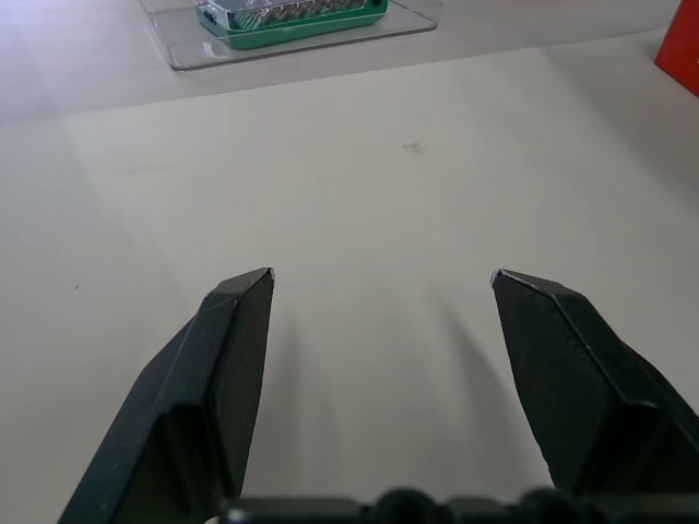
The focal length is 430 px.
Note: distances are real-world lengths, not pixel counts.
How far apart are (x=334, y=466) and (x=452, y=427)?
0.04 metres

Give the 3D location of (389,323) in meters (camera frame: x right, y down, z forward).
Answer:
(0.014, 0.022, 0.153)

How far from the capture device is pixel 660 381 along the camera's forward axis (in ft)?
0.21

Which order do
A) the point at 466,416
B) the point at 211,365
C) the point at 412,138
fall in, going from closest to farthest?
the point at 211,365
the point at 466,416
the point at 412,138

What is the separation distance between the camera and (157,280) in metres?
0.17

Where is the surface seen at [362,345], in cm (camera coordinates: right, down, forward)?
(0.5, 2.8, 14.7)

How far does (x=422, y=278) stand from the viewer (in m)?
0.17

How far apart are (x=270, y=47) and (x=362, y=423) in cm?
32.1

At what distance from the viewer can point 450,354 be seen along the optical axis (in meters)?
0.14

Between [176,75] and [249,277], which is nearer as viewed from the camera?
[249,277]

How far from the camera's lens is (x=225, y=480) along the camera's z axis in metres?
0.07

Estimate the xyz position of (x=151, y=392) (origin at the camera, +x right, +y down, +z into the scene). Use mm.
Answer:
(-29, 19, 62)

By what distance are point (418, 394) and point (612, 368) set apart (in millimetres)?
77

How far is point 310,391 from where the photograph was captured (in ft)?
0.44

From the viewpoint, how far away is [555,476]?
2.94 inches

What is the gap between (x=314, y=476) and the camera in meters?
0.12

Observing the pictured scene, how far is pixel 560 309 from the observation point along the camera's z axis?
0.243 feet

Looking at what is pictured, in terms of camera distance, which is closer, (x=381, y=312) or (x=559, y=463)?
(x=559, y=463)

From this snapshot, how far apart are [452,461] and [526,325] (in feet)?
0.17

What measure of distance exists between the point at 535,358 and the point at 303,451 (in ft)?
0.24

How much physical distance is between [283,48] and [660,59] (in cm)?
28.6

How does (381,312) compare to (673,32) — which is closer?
(381,312)

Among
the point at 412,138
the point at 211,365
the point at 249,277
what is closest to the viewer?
the point at 211,365
